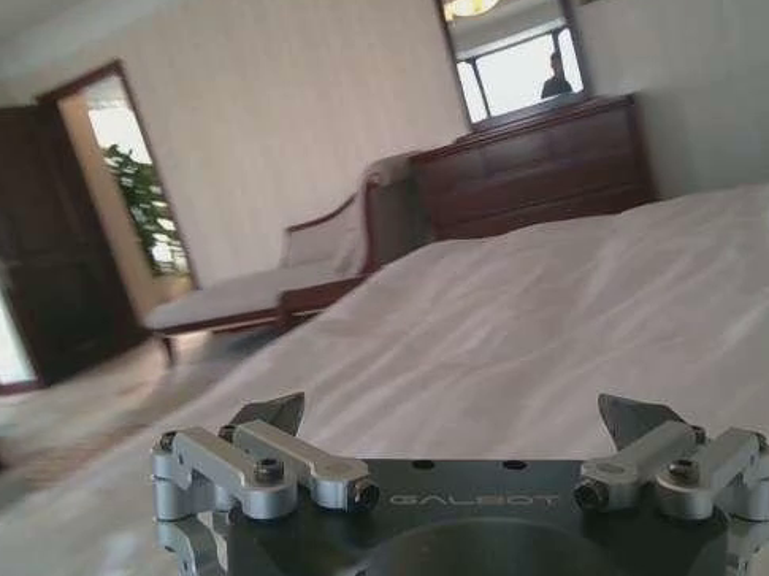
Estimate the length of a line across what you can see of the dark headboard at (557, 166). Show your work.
True size ≈ 113.8 cm
Edges: (423, 201), (644, 145)
Apparent size = √((644 − 423)² + (201 − 145)²) = 228 px
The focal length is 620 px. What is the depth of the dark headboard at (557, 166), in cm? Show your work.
Distance from the camera = focal length × true size ÷ apparent size = 620 × 113.8 ÷ 228 = 309.5 cm
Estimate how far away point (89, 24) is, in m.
4.379
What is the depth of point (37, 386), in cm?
431.4
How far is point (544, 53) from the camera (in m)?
3.349
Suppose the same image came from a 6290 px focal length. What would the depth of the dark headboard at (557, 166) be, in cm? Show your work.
Distance from the camera = focal length × true size ÷ apparent size = 6290 × 113.8 ÷ 228 = 3139.5 cm
